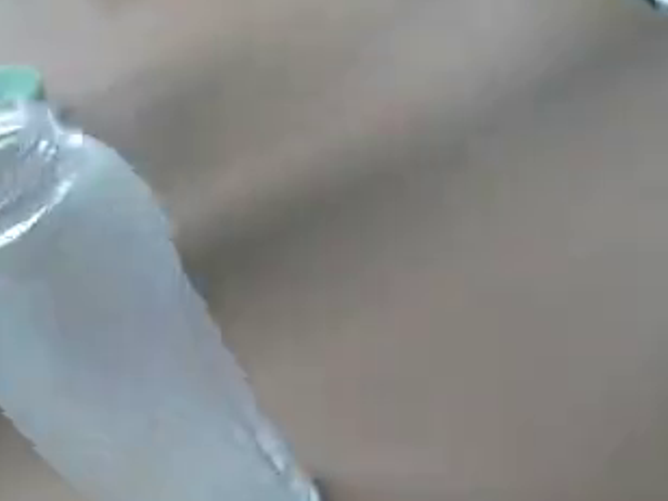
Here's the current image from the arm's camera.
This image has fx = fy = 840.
What's the 3D distance the bottle at (105, 348) to pixel (606, 63)?
A: 0.223 m
B: 0.447 m
=> B: 0.447 m
Quick one: the bottle at (105, 348) nearer the lens than pixel (606, 63)?
A: No
B: Yes
=> B: Yes
Need to know the nearer one: pixel (510, 7) or pixel (14, 437).
A: pixel (14, 437)
B: pixel (510, 7)
=> A: pixel (14, 437)
What's the additional depth of pixel (139, 122) compared with pixel (430, 280)?
A: 1.029 m
B: 0.245 m
C: 0.502 m
D: 0.120 m
=> B: 0.245 m
